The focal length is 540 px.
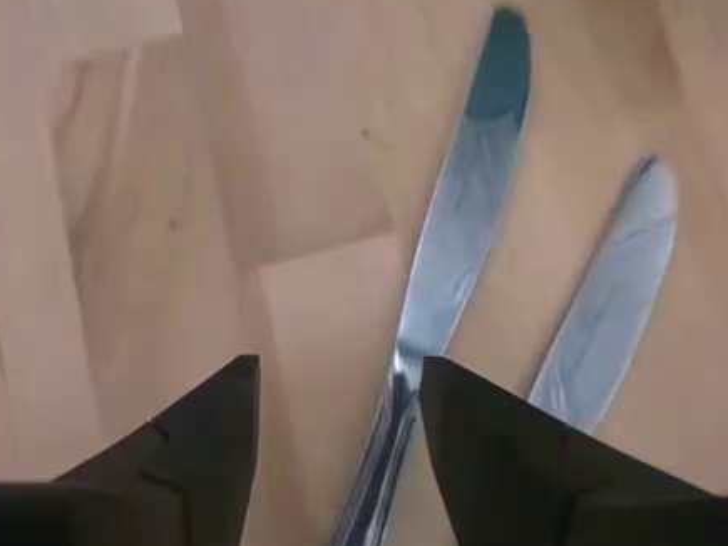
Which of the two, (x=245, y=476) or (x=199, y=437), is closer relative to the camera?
(x=199, y=437)

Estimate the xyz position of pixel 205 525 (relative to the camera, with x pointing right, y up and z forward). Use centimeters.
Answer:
(-1.9, -3.1, 6.4)

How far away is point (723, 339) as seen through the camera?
0.155 m

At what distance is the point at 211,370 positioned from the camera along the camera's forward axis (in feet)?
0.477

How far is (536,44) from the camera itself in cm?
17.3

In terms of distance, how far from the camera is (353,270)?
15.4cm

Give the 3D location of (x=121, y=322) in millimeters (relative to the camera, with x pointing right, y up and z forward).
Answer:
(-69, -14, 147)

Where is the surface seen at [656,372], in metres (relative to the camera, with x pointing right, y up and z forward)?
(0.076, -0.026, 0.152)

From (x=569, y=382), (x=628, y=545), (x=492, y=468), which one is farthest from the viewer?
(x=569, y=382)

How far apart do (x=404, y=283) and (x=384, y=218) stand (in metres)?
0.020

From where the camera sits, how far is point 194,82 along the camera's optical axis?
16.5cm

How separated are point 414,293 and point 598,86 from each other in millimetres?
84

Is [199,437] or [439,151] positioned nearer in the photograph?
[199,437]

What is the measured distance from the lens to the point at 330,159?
16.1cm

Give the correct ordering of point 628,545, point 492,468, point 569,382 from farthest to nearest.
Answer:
point 569,382 > point 492,468 > point 628,545

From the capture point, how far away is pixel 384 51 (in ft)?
0.559

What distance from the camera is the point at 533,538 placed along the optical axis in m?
0.069

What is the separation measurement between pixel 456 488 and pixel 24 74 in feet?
0.573

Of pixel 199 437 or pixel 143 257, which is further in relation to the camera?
pixel 143 257

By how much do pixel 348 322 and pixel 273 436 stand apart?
37 millimetres

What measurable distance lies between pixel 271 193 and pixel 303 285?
0.029 m

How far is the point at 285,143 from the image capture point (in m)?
0.162

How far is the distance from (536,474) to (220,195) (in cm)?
11.9
